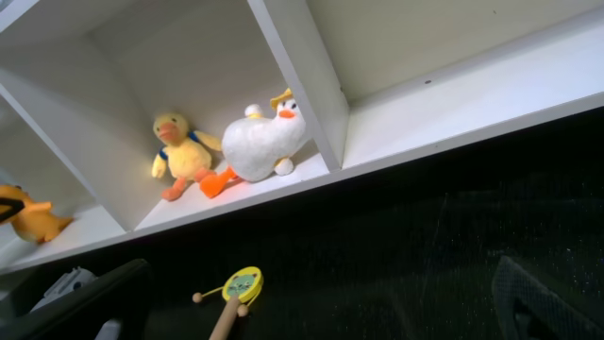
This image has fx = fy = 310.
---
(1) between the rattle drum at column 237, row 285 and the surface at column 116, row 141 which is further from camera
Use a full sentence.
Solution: Seen from the camera, of the rattle drum at column 237, row 285 and the surface at column 116, row 141 the further one is the surface at column 116, row 141.
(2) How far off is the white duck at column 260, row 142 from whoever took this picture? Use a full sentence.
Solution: The z-distance from the camera to the white duck at column 260, row 142 is 347 millimeters.
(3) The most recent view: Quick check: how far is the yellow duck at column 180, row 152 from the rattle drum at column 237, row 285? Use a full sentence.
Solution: As the crow flies, the yellow duck at column 180, row 152 to the rattle drum at column 237, row 285 is 223 millimeters.
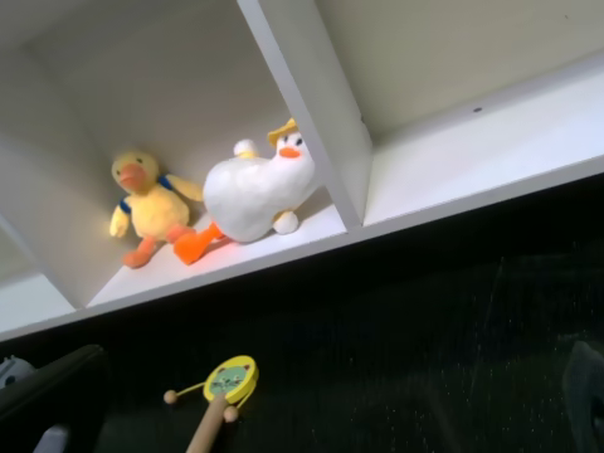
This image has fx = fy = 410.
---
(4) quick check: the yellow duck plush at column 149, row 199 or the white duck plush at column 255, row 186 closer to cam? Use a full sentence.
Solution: Out of the yellow duck plush at column 149, row 199 and the white duck plush at column 255, row 186, closest to the camera is the white duck plush.
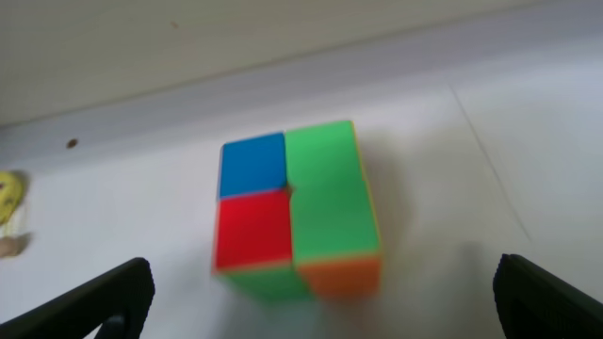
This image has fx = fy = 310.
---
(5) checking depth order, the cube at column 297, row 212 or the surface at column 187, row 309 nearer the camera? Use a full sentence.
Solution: In the depth comparison of the cube at column 297, row 212 and the surface at column 187, row 309, the closer one is the cube at column 297, row 212.
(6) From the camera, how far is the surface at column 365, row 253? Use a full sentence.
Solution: The picture puts the surface at column 365, row 253 at a depth of 94 millimeters.
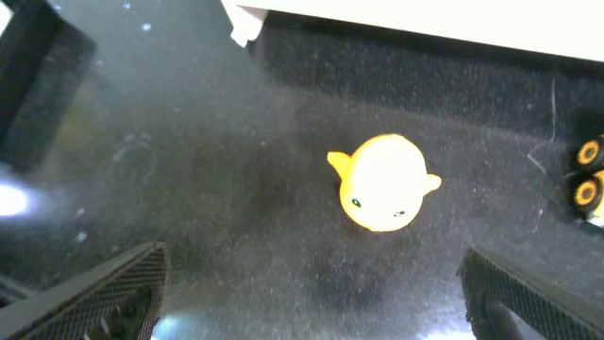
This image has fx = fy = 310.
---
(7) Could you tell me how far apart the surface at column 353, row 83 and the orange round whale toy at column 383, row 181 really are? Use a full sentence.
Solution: The straight-line distance between the surface at column 353, row 83 and the orange round whale toy at column 383, row 181 is 206 millimeters.
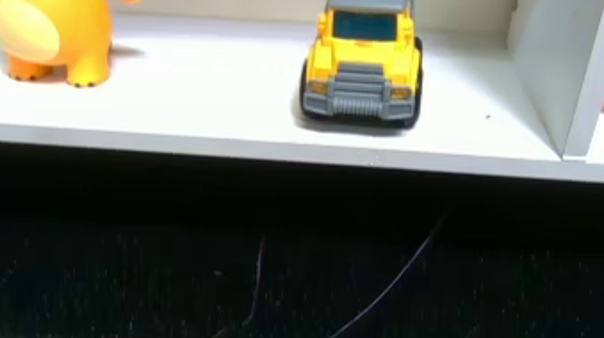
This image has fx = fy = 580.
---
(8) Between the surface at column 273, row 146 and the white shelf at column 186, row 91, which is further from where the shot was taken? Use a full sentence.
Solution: Given the white shelf at column 186, row 91 and the surface at column 273, row 146, the farther one from the lens is the white shelf at column 186, row 91.
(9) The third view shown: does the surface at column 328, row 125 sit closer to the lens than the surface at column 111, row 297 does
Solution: No
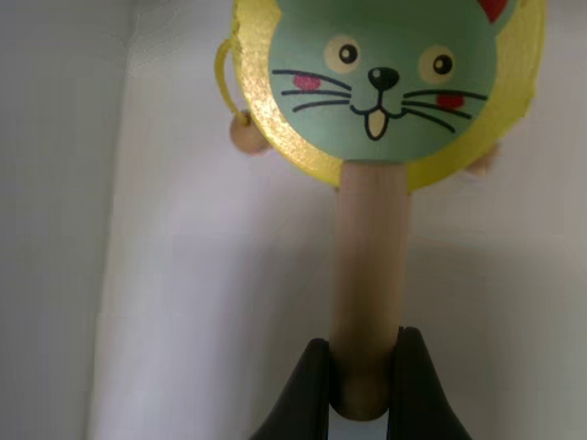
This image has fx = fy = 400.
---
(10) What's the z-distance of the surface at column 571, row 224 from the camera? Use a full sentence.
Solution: From the look of it, the surface at column 571, row 224 is 102 millimeters from the camera.
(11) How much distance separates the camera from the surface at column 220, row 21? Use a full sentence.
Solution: Along the camera's viewing axis, the surface at column 220, row 21 is 137 millimeters out.
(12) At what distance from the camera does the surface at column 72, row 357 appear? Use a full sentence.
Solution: The depth of the surface at column 72, row 357 is 119 millimeters.
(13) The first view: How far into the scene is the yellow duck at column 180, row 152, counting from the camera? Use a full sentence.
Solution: The camera sees the yellow duck at column 180, row 152 at a depth of 467 millimeters.
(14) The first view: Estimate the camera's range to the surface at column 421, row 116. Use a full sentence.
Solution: Looking through the camera, the surface at column 421, row 116 is about 336 millimeters away.
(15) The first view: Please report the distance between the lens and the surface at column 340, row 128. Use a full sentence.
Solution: The surface at column 340, row 128 is at a depth of 363 millimeters.
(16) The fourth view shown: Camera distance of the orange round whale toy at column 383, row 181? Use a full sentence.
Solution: The orange round whale toy at column 383, row 181 lies at roughly 208 millimeters from the camera.
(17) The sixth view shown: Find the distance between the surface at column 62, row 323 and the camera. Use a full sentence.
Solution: The range from the camera to the surface at column 62, row 323 is 116 millimeters.
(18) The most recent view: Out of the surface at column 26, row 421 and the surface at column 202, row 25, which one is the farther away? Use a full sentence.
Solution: Comparing the surface at column 202, row 25 and the surface at column 26, row 421, the more distant object is the surface at column 202, row 25.
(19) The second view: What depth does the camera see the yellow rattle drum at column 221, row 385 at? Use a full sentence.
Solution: Seen from the camera, the yellow rattle drum at column 221, row 385 lies at a depth of 354 millimeters.
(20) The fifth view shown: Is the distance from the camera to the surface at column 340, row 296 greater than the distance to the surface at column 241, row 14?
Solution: No
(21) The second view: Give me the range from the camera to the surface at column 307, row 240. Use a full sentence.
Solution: The camera depth at the surface at column 307, row 240 is 335 millimeters.
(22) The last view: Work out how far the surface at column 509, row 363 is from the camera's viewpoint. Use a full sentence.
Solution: From the lens, the surface at column 509, row 363 is about 101 millimeters away.
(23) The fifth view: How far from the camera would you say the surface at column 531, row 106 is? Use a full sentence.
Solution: The surface at column 531, row 106 sits 342 millimeters from the camera.
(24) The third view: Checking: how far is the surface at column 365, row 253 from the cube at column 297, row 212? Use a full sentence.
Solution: The Euclidean distance from the surface at column 365, row 253 to the cube at column 297, row 212 measures 27 millimeters.
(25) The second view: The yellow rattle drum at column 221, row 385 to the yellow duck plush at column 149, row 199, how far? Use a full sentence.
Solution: Taking depth into account, the yellow rattle drum at column 221, row 385 and the yellow duck plush at column 149, row 199 are 231 millimeters apart.
